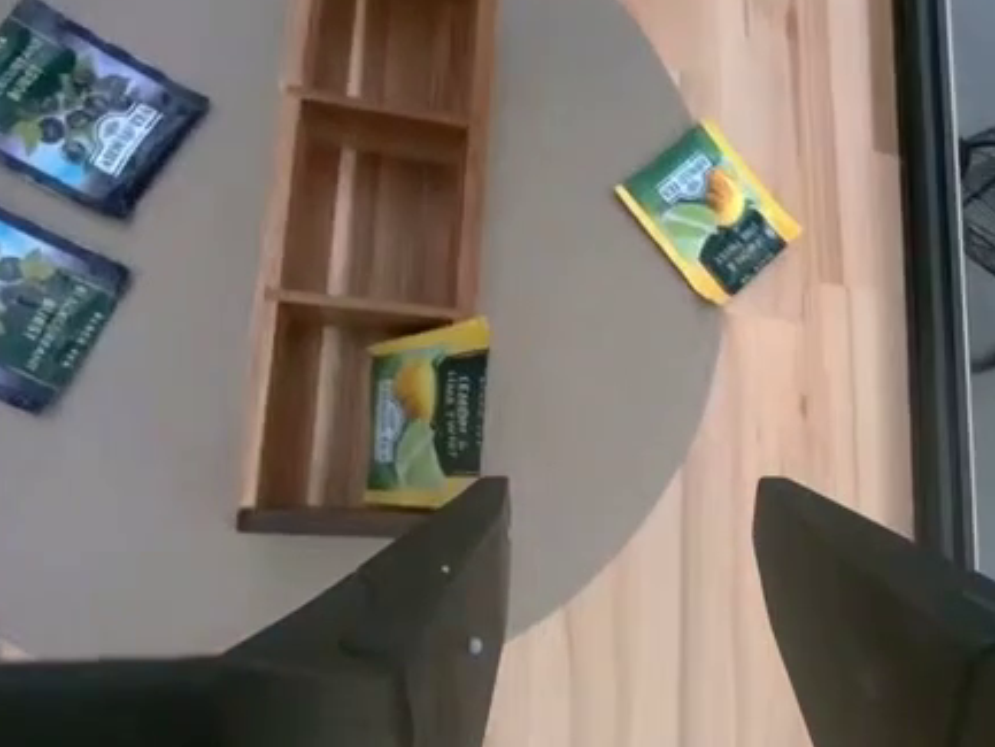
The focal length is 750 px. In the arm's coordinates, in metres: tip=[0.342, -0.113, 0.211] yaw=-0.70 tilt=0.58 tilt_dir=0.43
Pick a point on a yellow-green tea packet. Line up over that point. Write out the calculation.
Yellow-green tea packet: at (697, 196)
Going straight down, the gripper lands at: (458, 501)
Error right in the image ≈ 0.110 m
Error up in the image ≈ 0.147 m
Image right, in the arm's axes = (cos(yaw), sin(yaw)) = (cos(-0.70), sin(-0.70)) = (0.765, -0.644)
Image up, in the arm's axes = (-sin(yaw), cos(yaw)) = (0.644, 0.765)
Move = error right × image right + error up × image up = 0.110 × (0.765, -0.644) + 0.147 × (0.644, 0.765) = (0.179, 0.042) m
Goal = tip + move = (0.342, -0.113) + (0.179, 0.042) = (0.521, -0.071) m
Length of the move = √(0.179² + 0.042²) = 0.184 m
Lined up before moving (within 0.02 m)? 0.184 ≥ 0.02, so no
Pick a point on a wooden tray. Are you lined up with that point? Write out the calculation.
Wooden tray: at (371, 263)
Going straight down, the gripper lands at: (458, 501)
Error right in the image ≈ -0.041 m
Error up in the image ≈ 0.099 m
Image right, in the arm's axes = (cos(yaw), sin(yaw)) = (cos(-0.70), sin(-0.70)) = (0.765, -0.644)
Image up, in the arm's axes = (-sin(yaw), cos(yaw)) = (0.644, 0.765)
Move = error right × image right + error up × image up = -0.041 × (0.765, -0.644) + 0.099 × (0.644, 0.765) = (0.032, 0.102) m
Goal = tip + move = (0.342, -0.113) + (0.032, 0.102) = (0.374, -0.011) m
Length of the move = √(0.032² + 0.102²) = 0.107 m
Lined up (within 0.02 m)? 0.107 ≥ 0.02, so no
